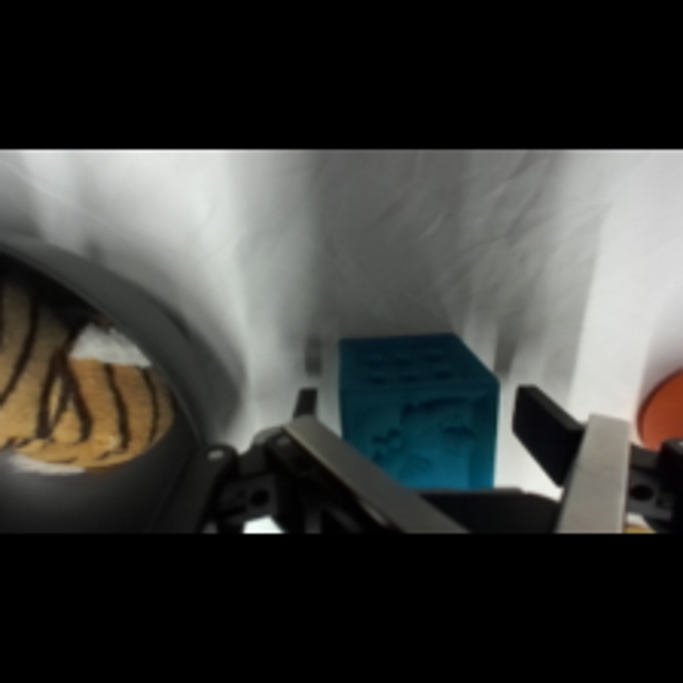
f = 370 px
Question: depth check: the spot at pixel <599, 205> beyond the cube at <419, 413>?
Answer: Yes

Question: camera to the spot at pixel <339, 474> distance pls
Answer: 8.5 cm

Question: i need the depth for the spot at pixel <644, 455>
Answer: 10.1 cm

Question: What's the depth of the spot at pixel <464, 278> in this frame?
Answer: 16.4 cm

